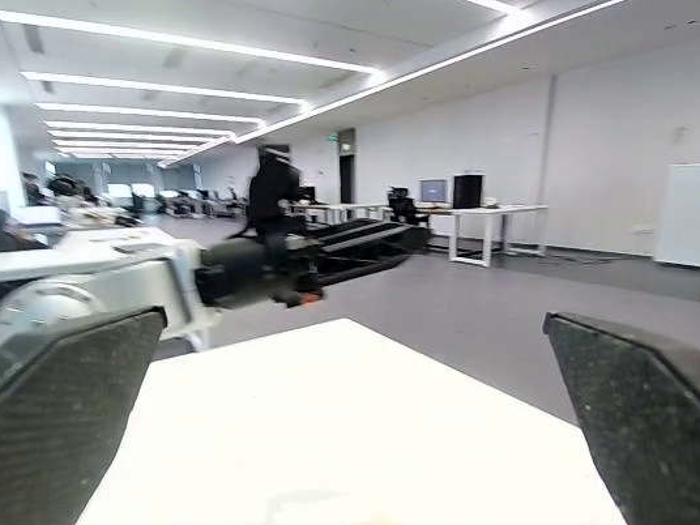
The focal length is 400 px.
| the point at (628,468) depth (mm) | 73 |
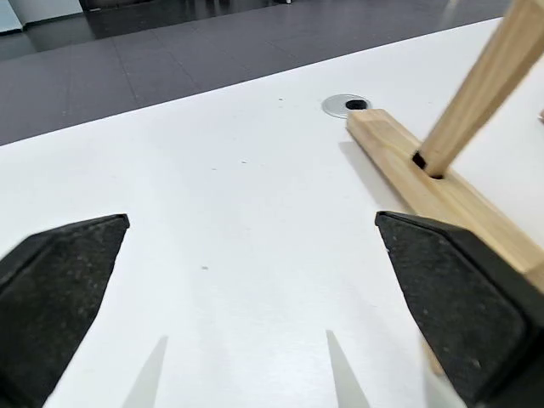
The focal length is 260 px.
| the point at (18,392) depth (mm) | 54 |
